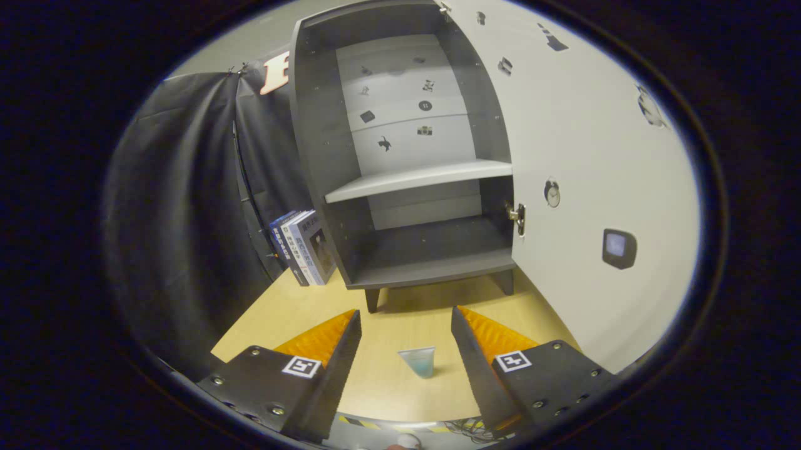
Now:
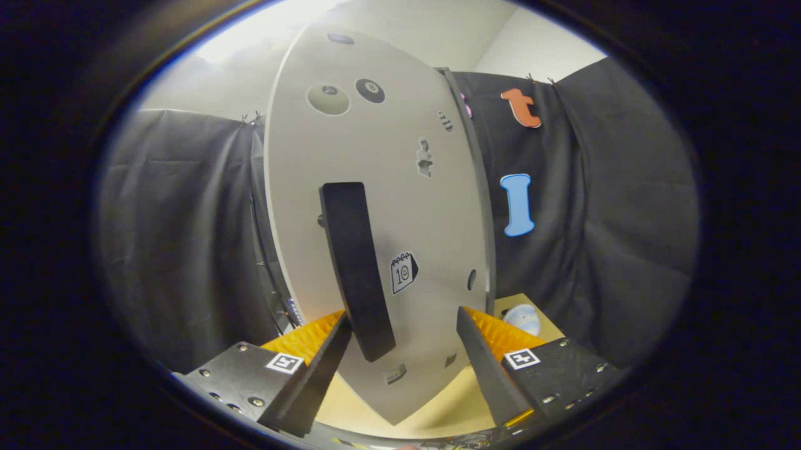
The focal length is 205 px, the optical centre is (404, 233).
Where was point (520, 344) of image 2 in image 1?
on the gripper
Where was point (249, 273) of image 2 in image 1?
[232, 212]
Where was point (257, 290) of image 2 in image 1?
[241, 231]
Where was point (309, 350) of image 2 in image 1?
on the gripper
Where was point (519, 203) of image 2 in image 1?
hidden
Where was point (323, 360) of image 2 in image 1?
on the gripper
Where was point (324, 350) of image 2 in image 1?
on the gripper
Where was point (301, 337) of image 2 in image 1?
on the gripper
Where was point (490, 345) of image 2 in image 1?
on the gripper
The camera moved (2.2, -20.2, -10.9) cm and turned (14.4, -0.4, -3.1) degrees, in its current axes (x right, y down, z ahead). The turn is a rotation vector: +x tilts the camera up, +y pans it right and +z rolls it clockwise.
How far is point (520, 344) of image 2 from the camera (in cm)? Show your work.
In image 1: it moves with the camera, so can't triangulate
Estimated depth ≈ 8.1 cm
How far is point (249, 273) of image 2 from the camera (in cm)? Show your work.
In image 1: (232, 212)
Lens distortion: too large to triangulate
Estimated depth ≈ 76.6 cm
